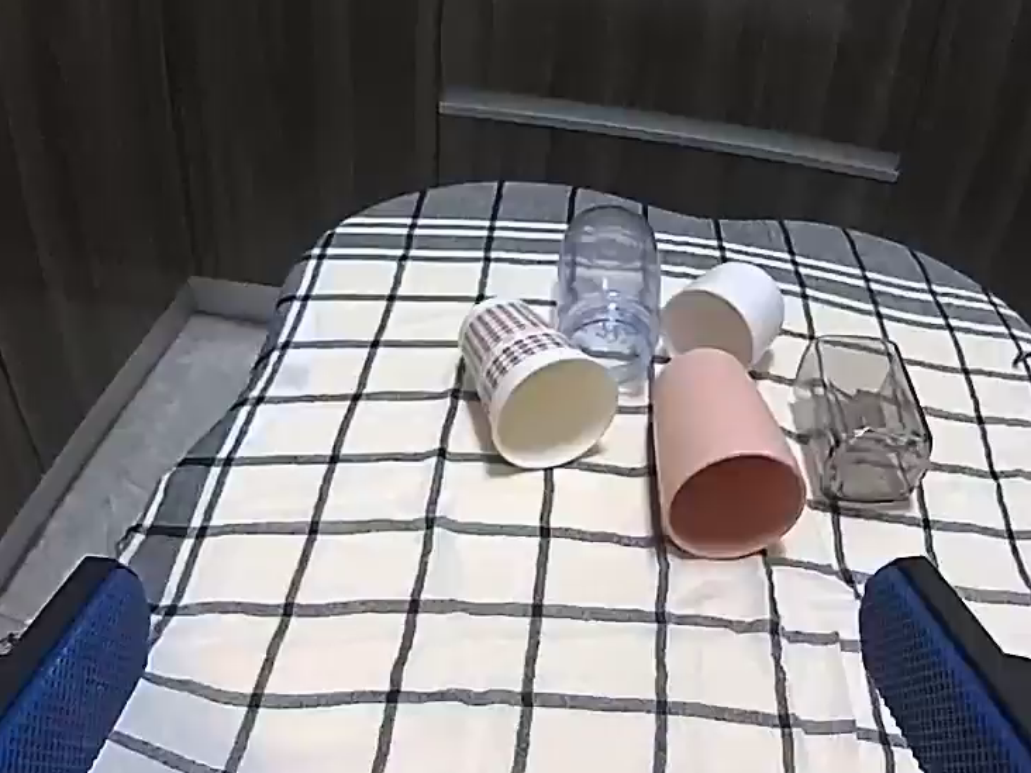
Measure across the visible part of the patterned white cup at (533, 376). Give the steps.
True span ≈ 6.6 cm
Edges: (486, 434), (564, 340)
Span in the image = √((564 − 486)² + (434 − 340)²) = 122 px
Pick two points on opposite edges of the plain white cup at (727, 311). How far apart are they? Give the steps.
True span ≈ 7.8 cm
Edges: (664, 299), (781, 323)
Span in the image = √((781 − 664)² + (323 − 299)²) = 119 px
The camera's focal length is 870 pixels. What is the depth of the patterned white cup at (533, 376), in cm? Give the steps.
Distance from the camera = focal length × true span / span in the image = 870 × 6.6 / 122 = 47.1 cm
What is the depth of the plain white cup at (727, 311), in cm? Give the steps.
Distance from the camera = focal length × true span / span in the image = 870 × 7.8 / 119 = 57.0 cm
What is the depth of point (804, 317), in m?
0.63
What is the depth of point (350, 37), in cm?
104.3
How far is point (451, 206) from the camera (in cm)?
72.5
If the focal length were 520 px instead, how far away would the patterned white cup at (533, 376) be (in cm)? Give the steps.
Distance from the camera = focal length × true span / span in the image = 520 × 6.6 / 122 = 28.1 cm
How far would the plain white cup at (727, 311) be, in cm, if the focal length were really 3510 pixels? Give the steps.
Distance from the camera = focal length × true span / span in the image = 3510 × 7.8 / 119 = 230.1 cm
